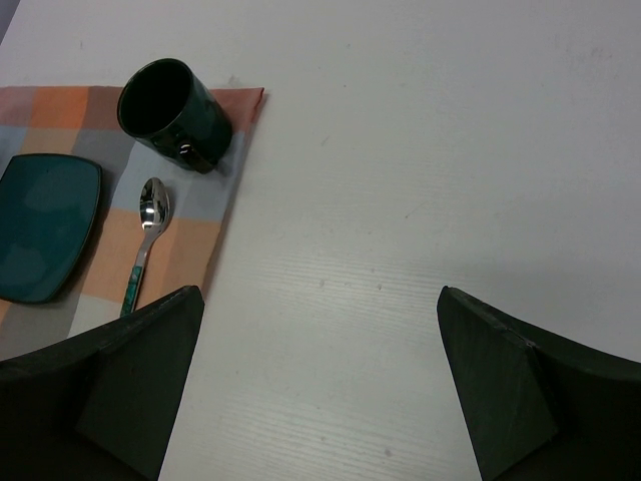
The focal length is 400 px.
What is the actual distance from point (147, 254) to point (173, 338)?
0.332m

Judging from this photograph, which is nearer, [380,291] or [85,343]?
[85,343]

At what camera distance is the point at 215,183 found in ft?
1.395

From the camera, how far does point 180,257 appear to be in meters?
0.412

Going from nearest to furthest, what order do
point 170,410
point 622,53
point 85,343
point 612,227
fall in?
1. point 85,343
2. point 170,410
3. point 612,227
4. point 622,53

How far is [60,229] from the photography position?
17.90 inches

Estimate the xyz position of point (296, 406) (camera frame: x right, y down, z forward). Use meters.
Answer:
(-0.017, 0.142, 0.335)

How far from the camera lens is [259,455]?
33.2cm

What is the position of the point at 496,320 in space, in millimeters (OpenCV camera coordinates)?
(47, 21, 103)

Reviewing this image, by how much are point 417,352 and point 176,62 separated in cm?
34.7

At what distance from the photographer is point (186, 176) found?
44.1cm

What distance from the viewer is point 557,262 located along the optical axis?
0.306m

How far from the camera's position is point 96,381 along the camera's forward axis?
0.266 feet

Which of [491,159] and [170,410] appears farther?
[491,159]

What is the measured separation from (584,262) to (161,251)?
391 millimetres

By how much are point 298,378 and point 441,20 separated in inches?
14.94

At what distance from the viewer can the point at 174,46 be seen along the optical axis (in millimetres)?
515

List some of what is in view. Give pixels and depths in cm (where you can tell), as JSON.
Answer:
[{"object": "plate", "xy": [40, 225], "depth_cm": 46.6}, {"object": "spoon", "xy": [148, 225], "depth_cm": 42.6}, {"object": "cup", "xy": [171, 111]}]
